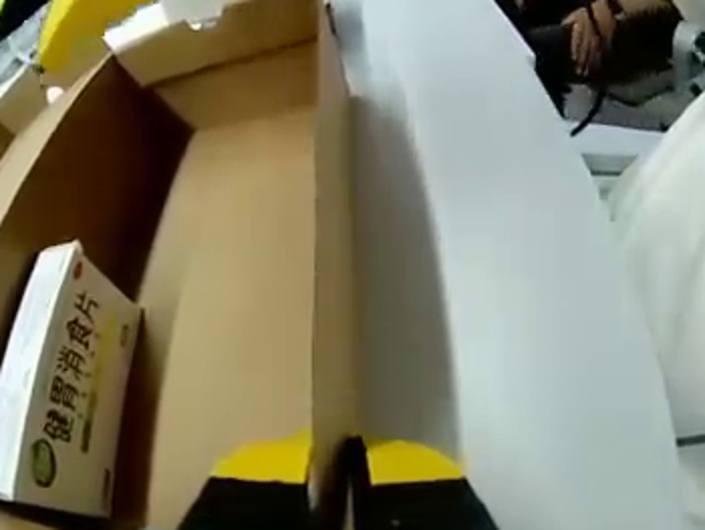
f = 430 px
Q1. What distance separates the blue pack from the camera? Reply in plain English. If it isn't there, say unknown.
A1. unknown

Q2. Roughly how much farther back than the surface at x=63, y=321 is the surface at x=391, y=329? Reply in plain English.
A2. 4.3cm.

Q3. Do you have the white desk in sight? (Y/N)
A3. Y

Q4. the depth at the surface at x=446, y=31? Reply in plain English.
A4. 33.3cm.

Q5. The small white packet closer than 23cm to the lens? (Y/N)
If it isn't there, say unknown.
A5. Y

